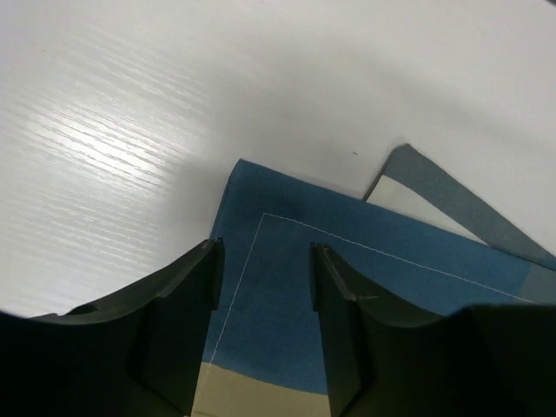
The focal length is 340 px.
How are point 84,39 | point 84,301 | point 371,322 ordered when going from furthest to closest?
point 84,301 → point 84,39 → point 371,322

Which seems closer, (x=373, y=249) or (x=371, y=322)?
(x=371, y=322)

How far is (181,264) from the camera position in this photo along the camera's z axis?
114 millimetres

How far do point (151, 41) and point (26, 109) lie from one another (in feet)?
0.196

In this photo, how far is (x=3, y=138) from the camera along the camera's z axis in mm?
142

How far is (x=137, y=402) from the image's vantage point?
76 millimetres

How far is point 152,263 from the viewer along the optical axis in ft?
0.530

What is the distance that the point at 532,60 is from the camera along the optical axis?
171 millimetres

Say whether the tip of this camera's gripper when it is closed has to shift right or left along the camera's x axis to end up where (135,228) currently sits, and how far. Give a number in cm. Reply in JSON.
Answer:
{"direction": "left", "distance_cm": 6.0}

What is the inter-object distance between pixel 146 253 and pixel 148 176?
0.118 ft

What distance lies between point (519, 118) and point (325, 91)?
4.15 inches

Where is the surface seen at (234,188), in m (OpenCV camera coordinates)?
(-0.020, -0.011, 0.161)

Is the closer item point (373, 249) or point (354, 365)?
point (354, 365)

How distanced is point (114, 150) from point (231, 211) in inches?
2.30

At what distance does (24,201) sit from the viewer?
14.8cm

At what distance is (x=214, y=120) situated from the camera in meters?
0.154

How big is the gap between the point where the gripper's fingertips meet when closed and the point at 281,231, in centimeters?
2.1

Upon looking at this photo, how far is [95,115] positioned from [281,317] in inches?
5.08

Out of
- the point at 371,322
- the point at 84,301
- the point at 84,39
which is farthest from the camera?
the point at 84,301

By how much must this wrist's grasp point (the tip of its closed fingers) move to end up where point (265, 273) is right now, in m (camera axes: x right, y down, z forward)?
(0.000, 0.014, 0.021)

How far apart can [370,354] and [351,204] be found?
0.379ft

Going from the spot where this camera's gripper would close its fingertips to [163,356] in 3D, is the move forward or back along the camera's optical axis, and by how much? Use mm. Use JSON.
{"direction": "back", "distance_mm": 63}

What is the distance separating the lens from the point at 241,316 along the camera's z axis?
0.567ft

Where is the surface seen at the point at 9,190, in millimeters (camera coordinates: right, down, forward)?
(-116, -9, 146)

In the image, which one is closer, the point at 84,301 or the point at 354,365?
the point at 354,365

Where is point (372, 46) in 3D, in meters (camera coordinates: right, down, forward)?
(0.044, -0.077, 0.158)

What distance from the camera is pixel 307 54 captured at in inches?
6.08
